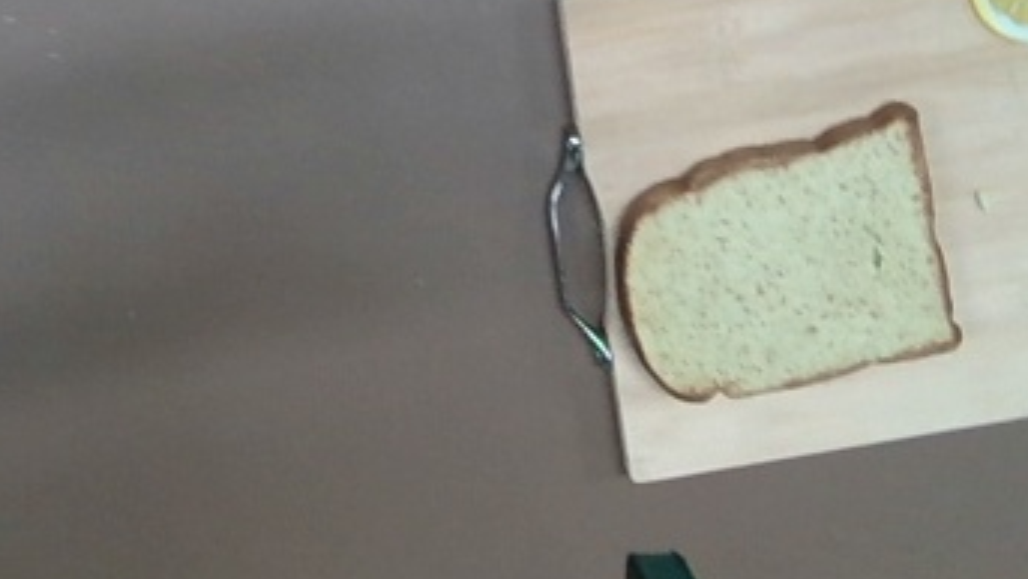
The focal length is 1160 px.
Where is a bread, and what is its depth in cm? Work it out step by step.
Position in the image: (780, 268)
Edges: (623, 297), (932, 223)
Size in pixels = √((932 − 623)² + (297 − 223)²) = 318 px
Real size ≈ 14.3 cm
Distance from the camera = focal length × real size / size in pixels = 1160 × 14.3 / 318 = 52.2 cm
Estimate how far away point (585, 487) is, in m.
0.564
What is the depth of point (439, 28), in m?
0.516
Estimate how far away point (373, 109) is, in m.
0.524
